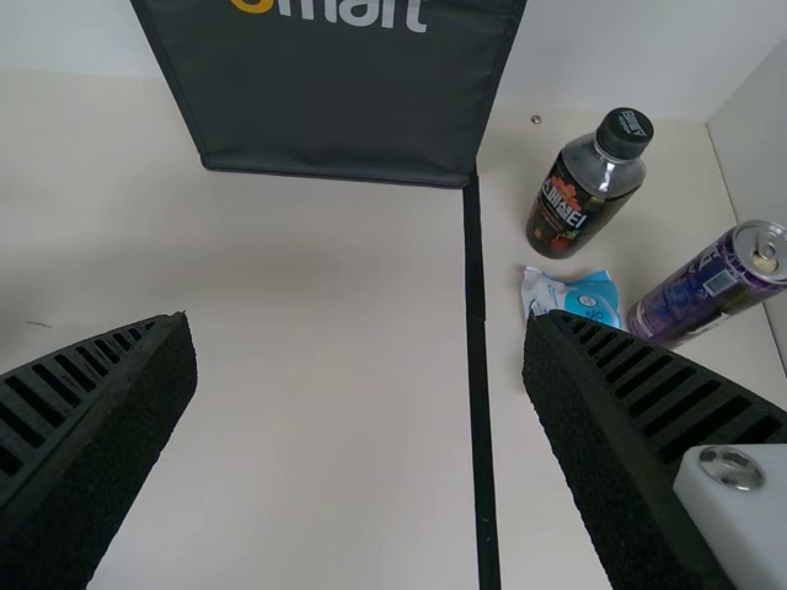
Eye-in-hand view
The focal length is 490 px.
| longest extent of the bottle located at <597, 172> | 6 inches. |
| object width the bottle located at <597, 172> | 3 inches. |
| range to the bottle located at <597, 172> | 16 inches. |
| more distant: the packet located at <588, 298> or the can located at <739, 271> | The packet. |
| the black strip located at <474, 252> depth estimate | 20 inches. |
